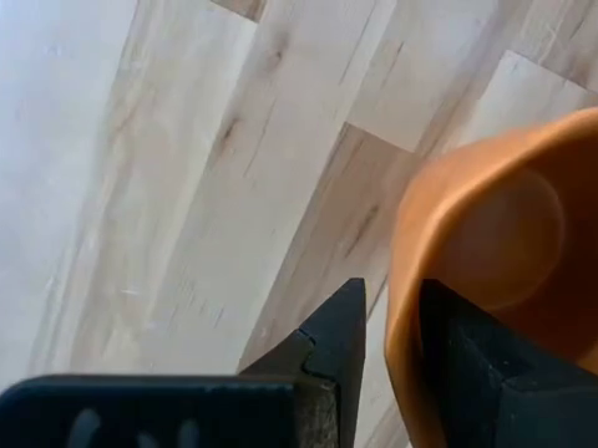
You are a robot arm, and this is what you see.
Is the orange mug on the gripper's line, within 4.3 cm? Reply YES or NO.
Answer:
NO.
How far in front of the end effector tip, along its axis, is the orange mug? Give it in centimeters.
Answer:
4.4 cm.
